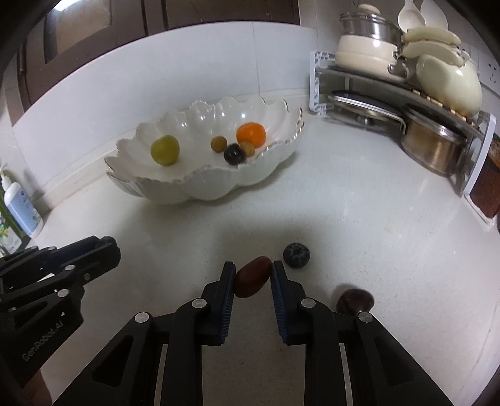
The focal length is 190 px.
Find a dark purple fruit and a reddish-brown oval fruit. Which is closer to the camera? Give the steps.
Dark purple fruit: at (235, 155), depth: about 24.4 cm
Reddish-brown oval fruit: at (252, 276), depth: about 11.0 cm
Depths: 11.0 < 24.4
Answer: reddish-brown oval fruit
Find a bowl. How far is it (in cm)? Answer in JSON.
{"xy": [200, 175], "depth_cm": 14.5}
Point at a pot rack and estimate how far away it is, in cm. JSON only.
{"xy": [327, 78], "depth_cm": 36.2}
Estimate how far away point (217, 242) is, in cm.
18.1
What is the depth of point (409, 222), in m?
0.17
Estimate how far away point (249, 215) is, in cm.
20.3
